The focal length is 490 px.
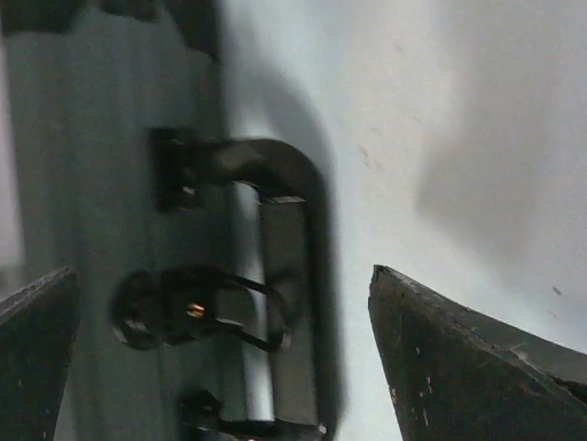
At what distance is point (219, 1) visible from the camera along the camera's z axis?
0.234 metres

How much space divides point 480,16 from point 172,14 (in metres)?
0.127

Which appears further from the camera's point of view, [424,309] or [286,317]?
[286,317]

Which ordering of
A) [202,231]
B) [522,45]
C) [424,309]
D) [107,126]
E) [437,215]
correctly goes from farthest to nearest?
[202,231] > [107,126] > [437,215] > [522,45] > [424,309]

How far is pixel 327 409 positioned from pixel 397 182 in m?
0.092

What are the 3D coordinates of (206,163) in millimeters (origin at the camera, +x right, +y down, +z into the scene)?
(-35, -23, 197)

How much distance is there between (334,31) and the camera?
18.5 centimetres

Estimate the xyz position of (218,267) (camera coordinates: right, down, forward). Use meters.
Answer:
(-0.035, 0.022, 0.227)

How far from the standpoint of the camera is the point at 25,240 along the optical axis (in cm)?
17.6

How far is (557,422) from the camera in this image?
0.231 ft

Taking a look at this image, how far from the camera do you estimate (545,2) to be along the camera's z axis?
0.133m

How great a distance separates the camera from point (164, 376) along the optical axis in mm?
209

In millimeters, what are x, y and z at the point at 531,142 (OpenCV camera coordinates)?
(62, -21, 140)

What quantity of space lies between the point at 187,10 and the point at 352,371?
0.169 meters

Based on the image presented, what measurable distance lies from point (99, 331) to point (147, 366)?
0.091 feet

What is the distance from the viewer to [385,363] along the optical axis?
138 mm

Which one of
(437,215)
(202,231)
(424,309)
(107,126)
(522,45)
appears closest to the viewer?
(424,309)

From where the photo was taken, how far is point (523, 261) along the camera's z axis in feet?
0.476

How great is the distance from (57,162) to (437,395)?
0.150m

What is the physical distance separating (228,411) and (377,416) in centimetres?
7.8

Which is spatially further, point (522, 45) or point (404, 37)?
point (404, 37)

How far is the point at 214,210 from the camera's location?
0.746 feet

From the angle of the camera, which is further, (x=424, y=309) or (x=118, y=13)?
(x=118, y=13)
